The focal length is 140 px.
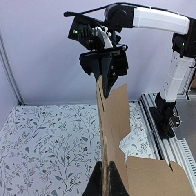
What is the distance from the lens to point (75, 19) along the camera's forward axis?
29.7 cm

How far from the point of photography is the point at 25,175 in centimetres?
41.6

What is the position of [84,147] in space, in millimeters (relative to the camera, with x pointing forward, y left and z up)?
(522, 51, -194)

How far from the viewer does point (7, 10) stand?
46.8cm

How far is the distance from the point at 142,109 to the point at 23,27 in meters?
0.709

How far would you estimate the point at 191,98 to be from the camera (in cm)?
72.5

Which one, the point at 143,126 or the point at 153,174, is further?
the point at 143,126

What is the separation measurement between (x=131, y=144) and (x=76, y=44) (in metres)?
0.490

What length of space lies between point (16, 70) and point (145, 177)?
0.773 metres

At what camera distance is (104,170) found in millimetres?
80

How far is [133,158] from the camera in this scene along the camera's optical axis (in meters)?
0.453

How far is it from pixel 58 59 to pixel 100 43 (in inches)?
17.14

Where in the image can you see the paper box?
[111,118]

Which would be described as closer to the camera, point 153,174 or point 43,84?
point 153,174

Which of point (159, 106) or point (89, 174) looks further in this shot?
point (159, 106)

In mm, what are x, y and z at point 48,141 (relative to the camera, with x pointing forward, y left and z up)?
(545, 210, -181)

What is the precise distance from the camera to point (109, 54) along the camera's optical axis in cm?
27.0

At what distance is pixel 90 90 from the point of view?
75.0 centimetres
